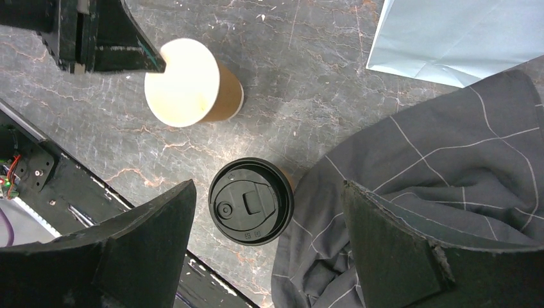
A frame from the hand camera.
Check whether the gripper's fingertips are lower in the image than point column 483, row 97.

Yes.

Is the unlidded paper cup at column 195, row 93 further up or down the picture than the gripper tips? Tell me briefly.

In the picture, the unlidded paper cup at column 195, row 93 appears further up.

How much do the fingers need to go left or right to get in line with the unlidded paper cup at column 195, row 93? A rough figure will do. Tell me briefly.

Probably 8cm to the left.

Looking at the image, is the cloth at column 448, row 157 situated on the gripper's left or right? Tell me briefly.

Right, that's it.

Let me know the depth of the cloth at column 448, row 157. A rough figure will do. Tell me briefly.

31cm.

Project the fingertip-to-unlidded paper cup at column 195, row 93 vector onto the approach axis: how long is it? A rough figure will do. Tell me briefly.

Close to 16cm.

